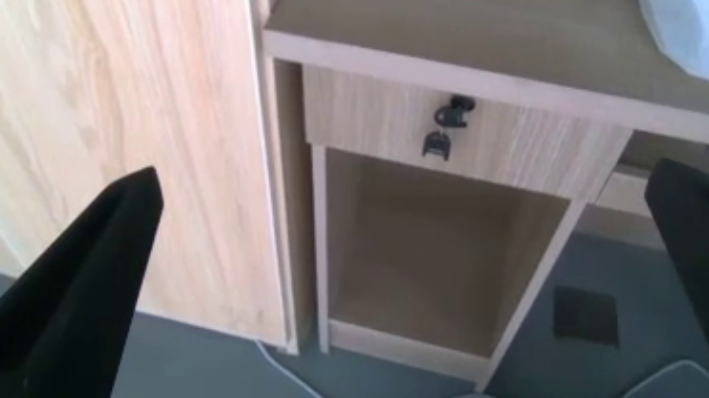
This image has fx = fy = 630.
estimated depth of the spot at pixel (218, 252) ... 832 mm
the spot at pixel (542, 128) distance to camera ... 563 mm
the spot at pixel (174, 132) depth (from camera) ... 662 mm
